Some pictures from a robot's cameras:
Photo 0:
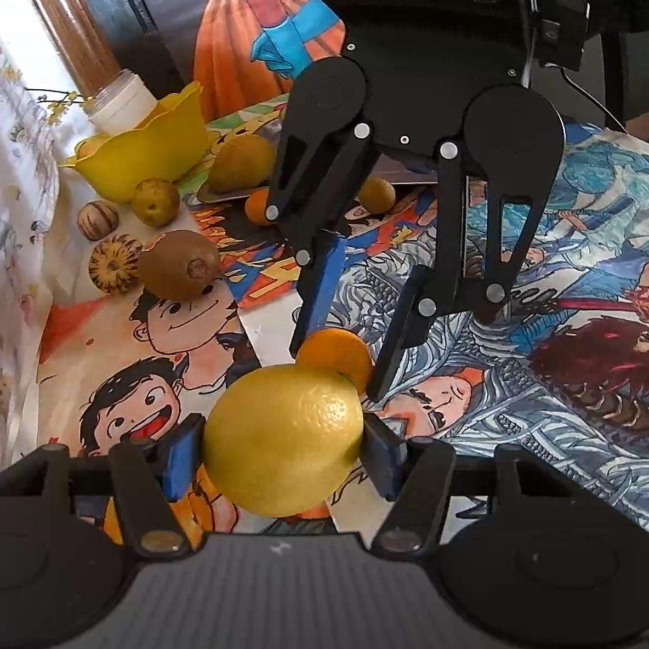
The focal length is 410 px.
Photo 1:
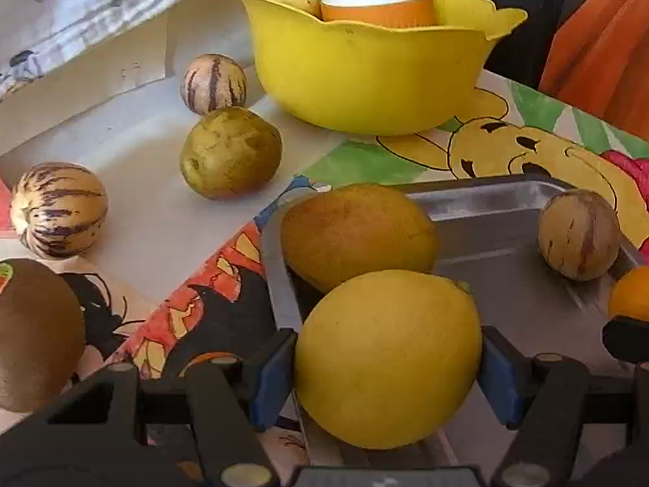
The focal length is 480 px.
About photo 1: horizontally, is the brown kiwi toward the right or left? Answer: left
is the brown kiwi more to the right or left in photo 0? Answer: left
